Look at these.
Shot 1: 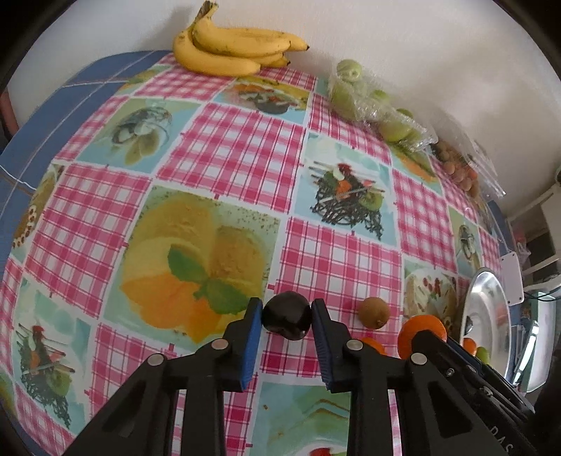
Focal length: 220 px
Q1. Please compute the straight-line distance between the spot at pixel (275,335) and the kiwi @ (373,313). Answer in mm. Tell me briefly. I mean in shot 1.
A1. Roughly 74 millimetres.

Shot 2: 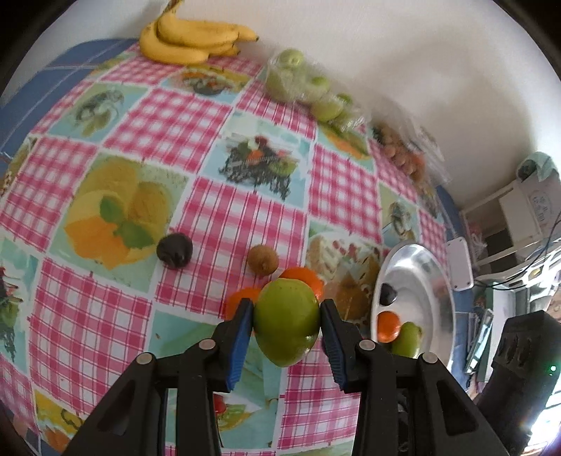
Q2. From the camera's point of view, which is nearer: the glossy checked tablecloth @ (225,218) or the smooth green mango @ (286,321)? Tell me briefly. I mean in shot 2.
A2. The smooth green mango, it seems.

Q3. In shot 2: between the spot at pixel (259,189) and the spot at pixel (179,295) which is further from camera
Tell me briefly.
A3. The spot at pixel (259,189).

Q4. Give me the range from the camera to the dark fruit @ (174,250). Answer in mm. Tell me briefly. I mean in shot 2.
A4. 144 millimetres from the camera.

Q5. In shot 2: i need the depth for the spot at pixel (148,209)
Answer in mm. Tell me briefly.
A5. Roughly 161 millimetres.

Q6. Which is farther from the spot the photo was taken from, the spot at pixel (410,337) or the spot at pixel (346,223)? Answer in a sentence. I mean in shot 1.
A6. The spot at pixel (346,223) is more distant.

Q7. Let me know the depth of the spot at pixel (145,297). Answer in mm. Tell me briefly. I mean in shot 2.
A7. Close to 140 millimetres.

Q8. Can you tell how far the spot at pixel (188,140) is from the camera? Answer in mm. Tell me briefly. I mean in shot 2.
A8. Roughly 198 millimetres.

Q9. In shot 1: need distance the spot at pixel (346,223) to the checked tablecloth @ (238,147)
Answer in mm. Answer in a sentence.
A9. I get 127 millimetres.

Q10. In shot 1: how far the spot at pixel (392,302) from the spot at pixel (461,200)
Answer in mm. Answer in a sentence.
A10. That's roughly 295 millimetres.

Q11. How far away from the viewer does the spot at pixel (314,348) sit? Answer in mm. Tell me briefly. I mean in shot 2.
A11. Depth: 189 millimetres.

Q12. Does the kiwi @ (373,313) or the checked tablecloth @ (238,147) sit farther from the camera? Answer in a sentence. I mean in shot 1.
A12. I think the checked tablecloth.

